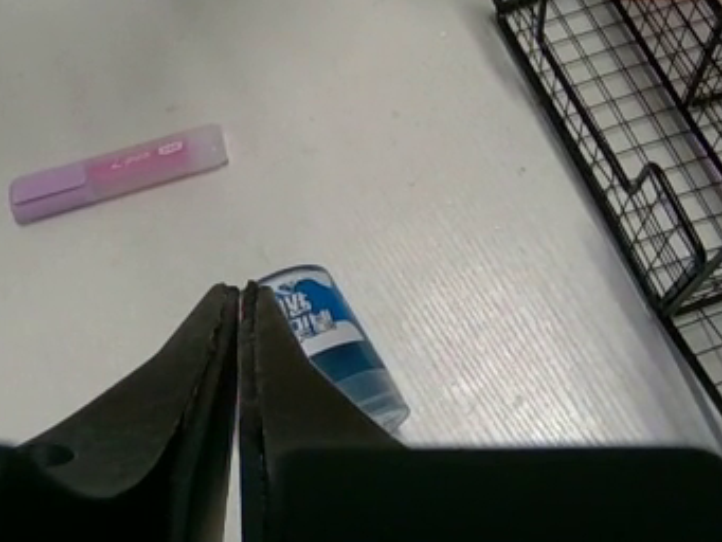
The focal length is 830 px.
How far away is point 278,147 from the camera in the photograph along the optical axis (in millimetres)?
432

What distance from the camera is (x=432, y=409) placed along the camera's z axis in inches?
14.93

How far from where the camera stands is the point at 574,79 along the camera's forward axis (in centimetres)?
43.0

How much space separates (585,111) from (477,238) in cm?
7.6

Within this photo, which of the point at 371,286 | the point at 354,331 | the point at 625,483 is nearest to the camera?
the point at 625,483

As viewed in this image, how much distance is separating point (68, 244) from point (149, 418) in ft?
1.185

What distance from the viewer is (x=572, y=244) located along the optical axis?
40.1 centimetres

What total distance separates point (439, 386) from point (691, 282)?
0.114 meters

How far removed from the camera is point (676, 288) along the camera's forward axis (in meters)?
0.356

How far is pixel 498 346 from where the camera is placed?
1.270ft

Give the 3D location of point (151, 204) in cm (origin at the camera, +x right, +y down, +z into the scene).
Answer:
(-11.0, -3.5, 42.6)

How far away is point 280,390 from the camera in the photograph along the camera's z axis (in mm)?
96

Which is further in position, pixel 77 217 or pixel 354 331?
pixel 77 217

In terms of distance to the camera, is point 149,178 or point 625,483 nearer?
point 625,483

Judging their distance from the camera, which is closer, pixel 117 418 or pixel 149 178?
pixel 117 418

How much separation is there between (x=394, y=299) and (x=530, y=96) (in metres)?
0.129

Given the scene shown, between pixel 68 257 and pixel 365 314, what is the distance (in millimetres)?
157

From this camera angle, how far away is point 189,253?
415mm

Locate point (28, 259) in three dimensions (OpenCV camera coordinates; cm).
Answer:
(-17.5, -0.6, 42.1)

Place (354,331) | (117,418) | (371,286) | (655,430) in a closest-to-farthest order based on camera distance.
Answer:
(117,418) < (354,331) < (655,430) < (371,286)

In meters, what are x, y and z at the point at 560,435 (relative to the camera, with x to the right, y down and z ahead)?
(0.084, 0.070, 0.372)

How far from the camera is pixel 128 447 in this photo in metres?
0.078

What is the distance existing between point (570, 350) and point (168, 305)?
0.624 ft
